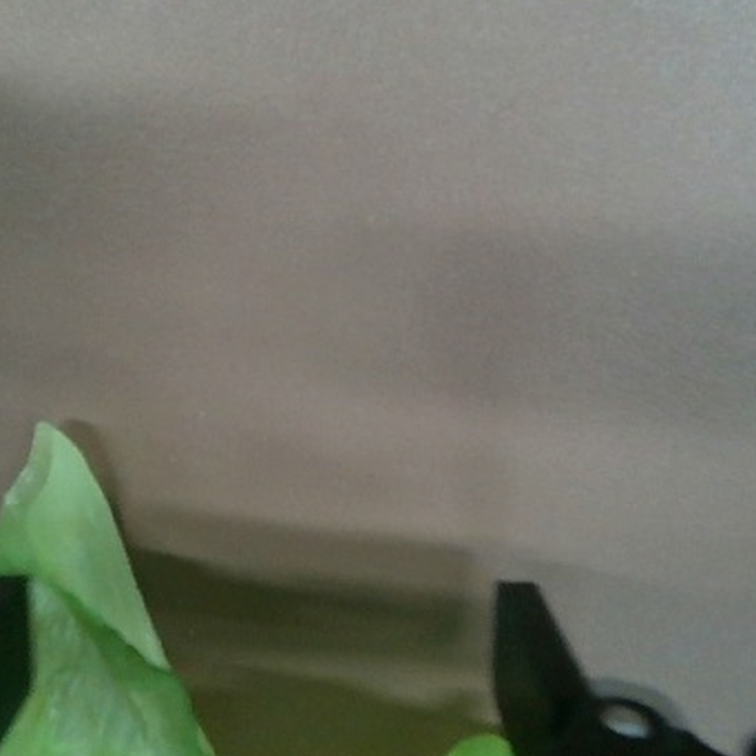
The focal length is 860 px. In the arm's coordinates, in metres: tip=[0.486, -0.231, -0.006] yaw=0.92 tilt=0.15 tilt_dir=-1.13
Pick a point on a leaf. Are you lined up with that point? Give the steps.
Leaf: pixel (91, 646)
Spot straight below the gripper: (269, 606)
Gap right in the picture ~ -0.032 m
Gap up in the picture ~ -0.001 m
Picture right, in the arm's axes = (cos(yaw), sin(yaw)) = (cos(0.92), sin(0.92)) = (0.606, 0.796)
Picture up, in the arm's axes = (-sin(yaw), cos(yaw)) = (-0.796, 0.606)
Move = gap right * picture right + gap up * picture up = -0.032 * (0.606, 0.796) + (-0.001) * (-0.796, 0.606) = (-0.019, -0.026) m
Goal = tip + move = (0.486, -0.231) + (-0.019, -0.026) = (0.467, -0.257) m
Length of the move = sqrt((-0.019)**2 + (-0.026)**2) = 0.032 m
Lined up (within 0.02 m)? 0.032 >= 0.02, so no
